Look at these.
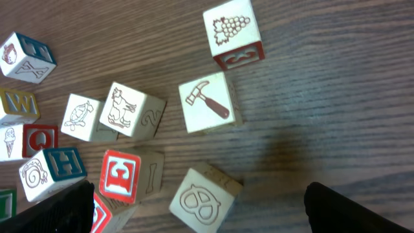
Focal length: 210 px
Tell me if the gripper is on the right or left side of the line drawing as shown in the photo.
right
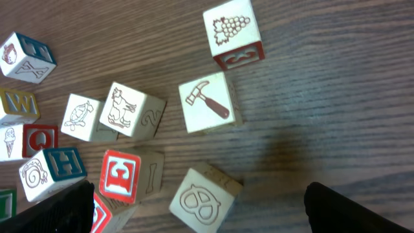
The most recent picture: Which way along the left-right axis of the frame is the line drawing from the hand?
left
